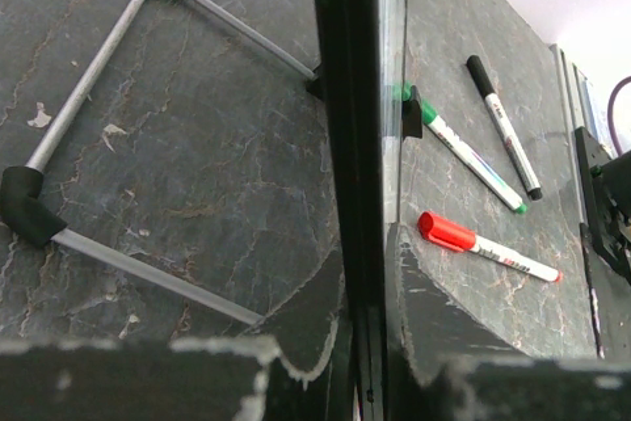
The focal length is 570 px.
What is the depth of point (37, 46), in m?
0.20
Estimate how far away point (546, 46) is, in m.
0.76
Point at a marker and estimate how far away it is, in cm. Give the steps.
Pixel: (475, 66)
Opposite edges: (470, 57), (539, 199)
Apparent span = √((539 − 470)² + (199 − 57)²) = 158 px
Physical span ≈ 14.0 cm
Distance from the camera = focal length × physical span ÷ apparent span = 570 × 14.0 ÷ 158 = 50.5 cm
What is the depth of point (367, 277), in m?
0.08
